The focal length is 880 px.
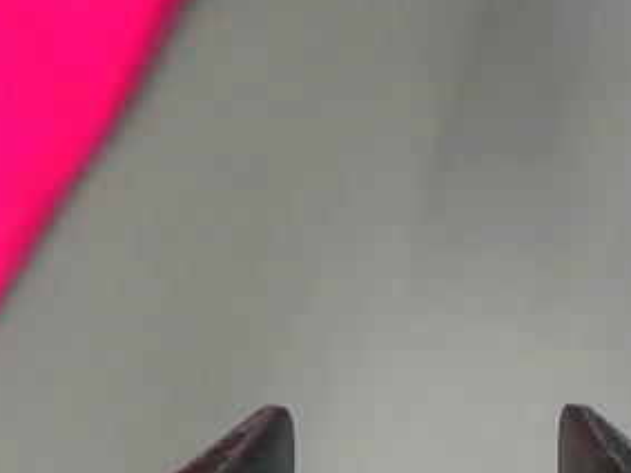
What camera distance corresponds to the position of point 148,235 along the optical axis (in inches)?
8.61

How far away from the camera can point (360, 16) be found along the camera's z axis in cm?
19.4

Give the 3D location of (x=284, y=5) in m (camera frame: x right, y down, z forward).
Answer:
(-0.006, -0.049, 0.196)

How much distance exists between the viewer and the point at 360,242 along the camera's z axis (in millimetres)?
211

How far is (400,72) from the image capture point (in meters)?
0.196

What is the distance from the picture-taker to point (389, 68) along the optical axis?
0.196m

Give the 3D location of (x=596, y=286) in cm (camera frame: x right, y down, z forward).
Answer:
(6.8, 1.2, 20.5)

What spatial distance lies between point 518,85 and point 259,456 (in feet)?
0.366

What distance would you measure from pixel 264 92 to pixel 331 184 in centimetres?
2.5

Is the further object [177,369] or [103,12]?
[177,369]

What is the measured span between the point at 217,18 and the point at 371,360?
0.089 m

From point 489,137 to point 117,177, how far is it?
0.087 meters

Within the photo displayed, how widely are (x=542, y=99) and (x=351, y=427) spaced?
97mm

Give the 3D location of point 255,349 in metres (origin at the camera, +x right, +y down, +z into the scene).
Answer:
(-0.015, 0.029, 0.225)

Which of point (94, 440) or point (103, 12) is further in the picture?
point (94, 440)

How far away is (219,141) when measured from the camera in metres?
0.208

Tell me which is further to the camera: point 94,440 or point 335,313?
point 94,440

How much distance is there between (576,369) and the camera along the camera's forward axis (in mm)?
213

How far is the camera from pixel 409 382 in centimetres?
22.1

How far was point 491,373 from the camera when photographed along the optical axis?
0.712 feet

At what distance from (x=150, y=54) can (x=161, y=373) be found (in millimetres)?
80
